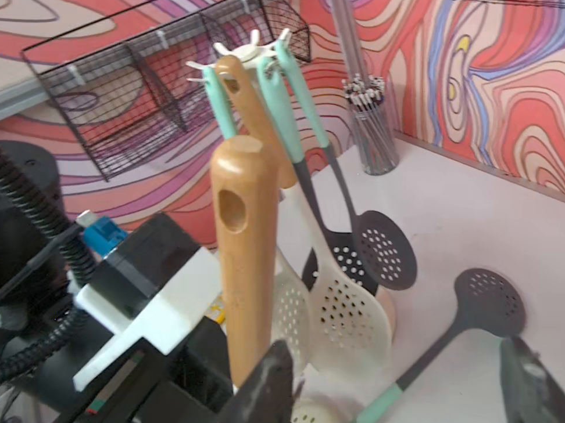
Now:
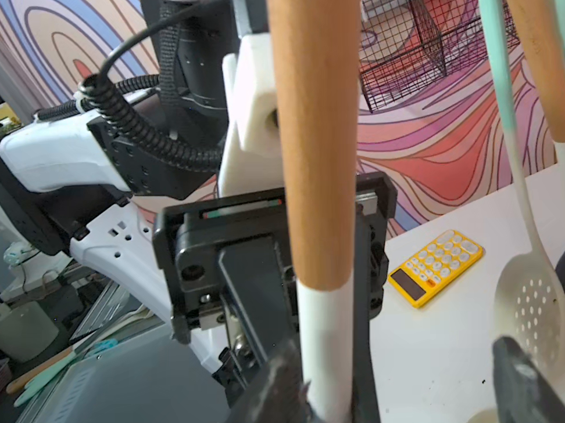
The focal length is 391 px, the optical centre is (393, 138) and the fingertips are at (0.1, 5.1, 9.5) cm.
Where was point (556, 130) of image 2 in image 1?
[280, 180]
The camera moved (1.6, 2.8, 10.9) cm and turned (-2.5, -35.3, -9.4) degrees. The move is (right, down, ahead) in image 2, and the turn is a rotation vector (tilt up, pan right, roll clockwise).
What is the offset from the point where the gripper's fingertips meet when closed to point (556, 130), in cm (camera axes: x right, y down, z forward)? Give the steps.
Match in image 1: (280, 180)
Lens distortion: small, but non-square pixels can throw off triangulation
Depth ≈ 26.1 cm
Right of the camera = (x − centre x) × depth / focal length = (556 − 393) × 26.1 / 391 = 10.9 cm
Down from the camera = (y − centre y) × depth / focal length = (130 − 138) × 26.1 / 391 = -0.5 cm
From the fingertips = (right, down, depth) − fingertips = (10.9, -0.5, 26.1) − (0.1, 5.1, 9.5) = (10.8, -5.6, 16.6) cm
Between the fingers? no
